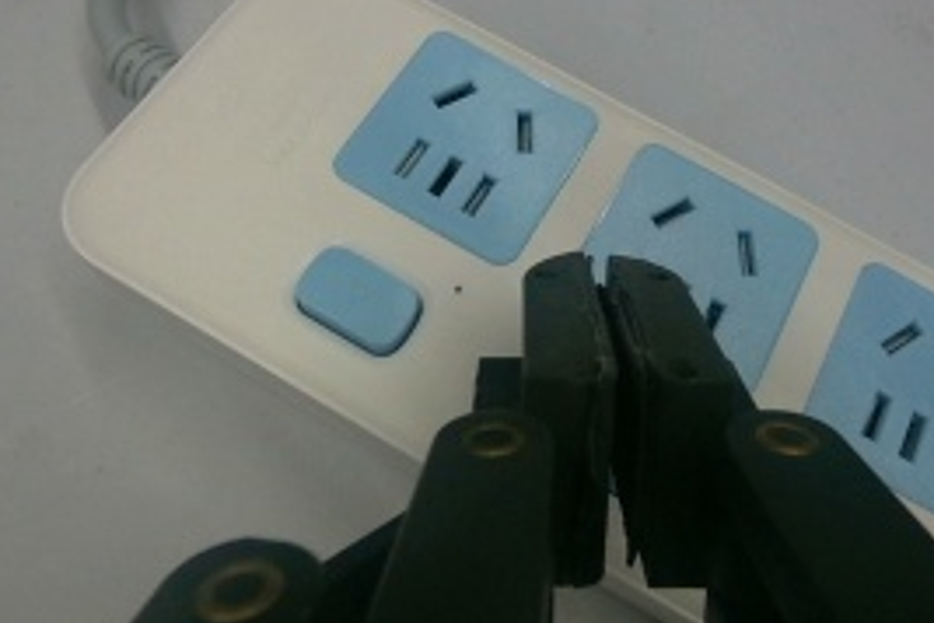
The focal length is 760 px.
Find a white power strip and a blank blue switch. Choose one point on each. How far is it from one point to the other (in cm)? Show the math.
White power strip: at (491, 320), depth ≈ 11.6 cm
Blank blue switch: at (358, 299), depth ≈ 11.4 cm
Gap across the image ≈ 2.0 cm
Depth gap = 11.6 − 11.4 = 0.2 cm
Distance = √(gap across the image² + depth gap²) = √(2.0² + 0.2²) = 2.0 cm
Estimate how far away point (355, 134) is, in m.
0.12
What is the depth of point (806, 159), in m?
0.17
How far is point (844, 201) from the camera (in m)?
0.16
